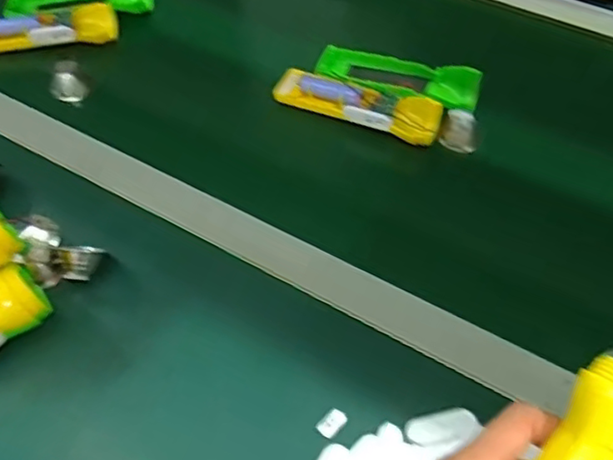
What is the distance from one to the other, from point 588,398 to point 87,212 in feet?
1.36

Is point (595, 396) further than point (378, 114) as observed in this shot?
No

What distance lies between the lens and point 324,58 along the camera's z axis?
2.140ft

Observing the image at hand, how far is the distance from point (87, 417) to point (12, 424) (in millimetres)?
55

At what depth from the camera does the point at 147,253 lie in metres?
0.51

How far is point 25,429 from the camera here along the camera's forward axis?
0.47 m

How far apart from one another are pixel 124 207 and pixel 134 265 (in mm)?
50

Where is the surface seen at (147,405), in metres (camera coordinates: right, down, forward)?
(-0.125, 0.138, 0.481)

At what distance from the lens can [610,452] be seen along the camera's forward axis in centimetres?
24.9

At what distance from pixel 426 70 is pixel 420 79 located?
0.037 feet

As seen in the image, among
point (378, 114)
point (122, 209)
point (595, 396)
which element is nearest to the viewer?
point (595, 396)

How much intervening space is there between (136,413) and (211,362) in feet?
0.23

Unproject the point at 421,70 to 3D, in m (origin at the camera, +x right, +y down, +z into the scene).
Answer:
(0.119, -0.165, 0.632)

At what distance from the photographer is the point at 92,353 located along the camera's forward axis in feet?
1.62

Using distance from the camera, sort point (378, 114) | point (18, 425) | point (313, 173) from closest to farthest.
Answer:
point (18, 425) < point (378, 114) < point (313, 173)

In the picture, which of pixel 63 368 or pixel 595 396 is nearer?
pixel 595 396

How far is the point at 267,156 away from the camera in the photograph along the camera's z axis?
3.570ft

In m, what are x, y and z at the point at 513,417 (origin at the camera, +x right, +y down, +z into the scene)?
(0.097, 0.088, 0.287)

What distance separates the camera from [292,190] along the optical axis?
1123mm

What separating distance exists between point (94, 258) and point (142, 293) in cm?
4.9

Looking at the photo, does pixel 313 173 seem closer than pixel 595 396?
No

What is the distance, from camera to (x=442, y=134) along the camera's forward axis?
1.997ft

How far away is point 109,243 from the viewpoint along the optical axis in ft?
1.70
